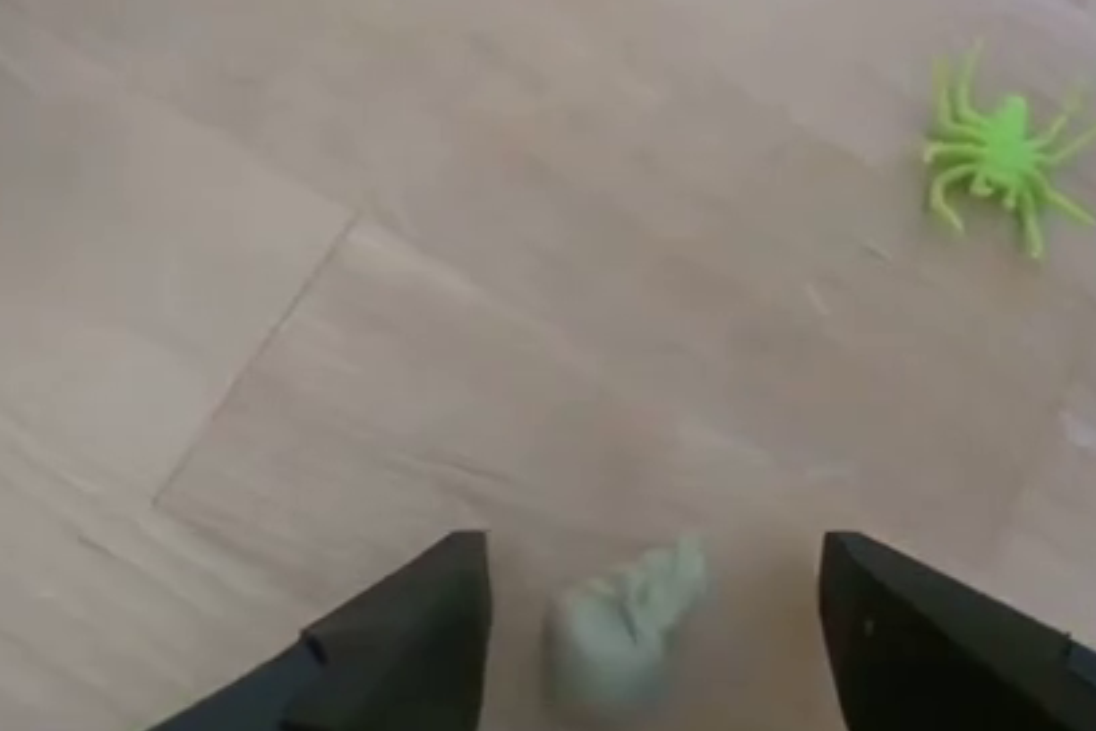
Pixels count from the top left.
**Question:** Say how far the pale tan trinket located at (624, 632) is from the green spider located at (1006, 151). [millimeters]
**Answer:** 95

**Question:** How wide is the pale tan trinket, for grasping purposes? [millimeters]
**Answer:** 21

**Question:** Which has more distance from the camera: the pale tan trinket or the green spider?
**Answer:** green spider

